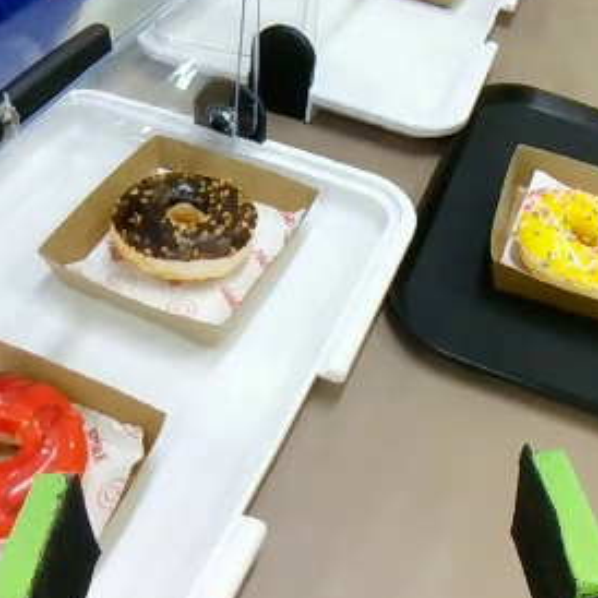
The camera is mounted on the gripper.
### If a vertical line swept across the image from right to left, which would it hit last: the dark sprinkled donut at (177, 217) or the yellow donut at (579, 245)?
The dark sprinkled donut

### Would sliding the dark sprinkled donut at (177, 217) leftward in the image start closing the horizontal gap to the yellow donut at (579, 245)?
No

